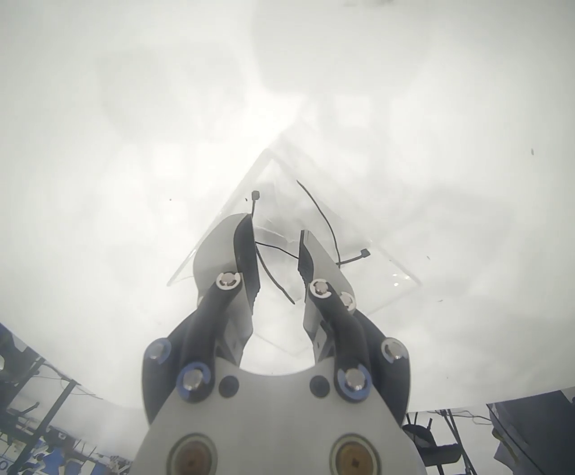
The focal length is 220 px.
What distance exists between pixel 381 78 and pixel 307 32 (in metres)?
0.039

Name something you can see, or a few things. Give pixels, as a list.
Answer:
- clear acrylic tray [386,274]

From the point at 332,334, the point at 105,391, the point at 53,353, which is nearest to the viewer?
the point at 332,334

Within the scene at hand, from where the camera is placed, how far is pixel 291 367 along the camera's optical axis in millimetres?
244

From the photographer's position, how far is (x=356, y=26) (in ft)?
0.283

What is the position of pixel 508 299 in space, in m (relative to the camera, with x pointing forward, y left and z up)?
(0.160, -0.185, -0.050)

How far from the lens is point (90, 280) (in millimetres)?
193

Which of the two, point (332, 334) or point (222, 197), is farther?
point (222, 197)

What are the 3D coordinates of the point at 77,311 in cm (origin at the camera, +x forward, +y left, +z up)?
(22.6, 22.5, -8.2)

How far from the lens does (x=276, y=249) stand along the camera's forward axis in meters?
0.154

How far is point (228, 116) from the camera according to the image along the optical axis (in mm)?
111

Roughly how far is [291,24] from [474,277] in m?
0.195

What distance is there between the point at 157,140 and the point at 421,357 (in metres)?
0.294

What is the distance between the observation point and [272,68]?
0.321 ft

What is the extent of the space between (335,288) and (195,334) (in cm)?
5.9

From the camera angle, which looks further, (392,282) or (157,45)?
(392,282)

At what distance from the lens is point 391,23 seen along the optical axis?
8.4 cm

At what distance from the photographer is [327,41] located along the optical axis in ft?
0.296
